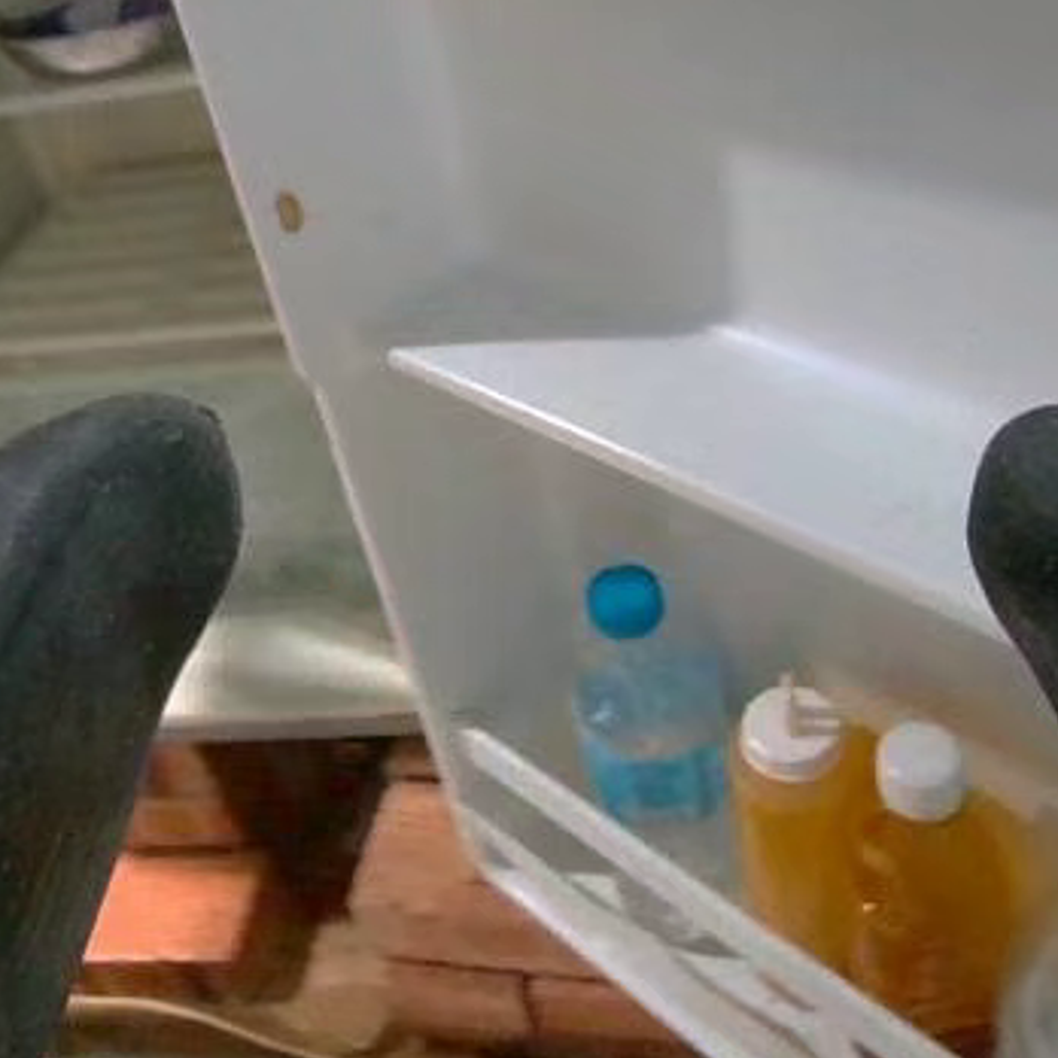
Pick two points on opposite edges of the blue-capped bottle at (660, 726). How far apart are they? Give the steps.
Actual size ≈ 6.4 cm
Opposite edges: (579, 728), (728, 725)
Apparent size = √((728 - 579)² + (728 - 725)²) = 149 px
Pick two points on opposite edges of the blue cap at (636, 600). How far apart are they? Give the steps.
Actual size ≈ 3.0 cm
Opposite edges: (588, 600), (664, 600)
Apparent size = 664 - 588 = 76 px
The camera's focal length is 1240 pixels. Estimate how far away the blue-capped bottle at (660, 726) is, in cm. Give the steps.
Depth = focal length · actual size / apparent size = 1240 · 6.4 / 149 = 53.3 cm
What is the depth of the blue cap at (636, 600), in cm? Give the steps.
Depth = focal length · actual size / apparent size = 1240 · 3.0 / 76 = 48.9 cm
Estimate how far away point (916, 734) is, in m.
0.441
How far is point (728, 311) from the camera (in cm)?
41.5
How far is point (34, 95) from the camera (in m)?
0.666
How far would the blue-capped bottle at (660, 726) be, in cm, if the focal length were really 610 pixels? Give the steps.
Depth = focal length · actual size / apparent size = 610 · 6.4 / 149 = 26.2 cm
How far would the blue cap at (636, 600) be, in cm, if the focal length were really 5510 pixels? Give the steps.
Depth = focal length · actual size / apparent size = 5510 · 3.0 / 76 = 217.5 cm
